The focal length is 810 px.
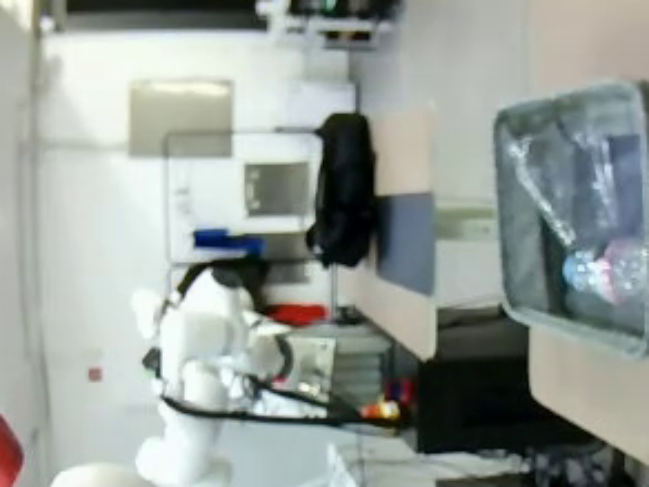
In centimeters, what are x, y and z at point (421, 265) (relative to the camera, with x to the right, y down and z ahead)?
(23.5, 5.3, 198.9)

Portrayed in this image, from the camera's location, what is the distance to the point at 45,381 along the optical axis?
17.760 ft

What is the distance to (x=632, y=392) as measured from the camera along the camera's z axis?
2.375 feet

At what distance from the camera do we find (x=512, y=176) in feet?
2.760

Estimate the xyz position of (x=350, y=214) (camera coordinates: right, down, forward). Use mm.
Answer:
(69, -80, 2247)

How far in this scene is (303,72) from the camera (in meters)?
5.701

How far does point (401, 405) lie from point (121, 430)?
3.889 m

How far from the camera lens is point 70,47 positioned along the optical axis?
18.094 feet

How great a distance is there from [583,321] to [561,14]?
0.341 metres

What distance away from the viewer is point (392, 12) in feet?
15.415

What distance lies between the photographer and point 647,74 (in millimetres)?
691

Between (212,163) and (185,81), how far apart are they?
0.614 meters

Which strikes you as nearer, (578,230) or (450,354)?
(578,230)

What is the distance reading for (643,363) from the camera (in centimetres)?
70.7

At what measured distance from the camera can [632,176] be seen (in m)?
0.706

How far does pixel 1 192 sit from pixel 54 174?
0.805m

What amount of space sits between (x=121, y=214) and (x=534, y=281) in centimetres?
496.6

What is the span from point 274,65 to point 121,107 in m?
1.106

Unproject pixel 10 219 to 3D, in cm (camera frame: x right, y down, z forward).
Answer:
(-197.3, -18.3, 488.3)
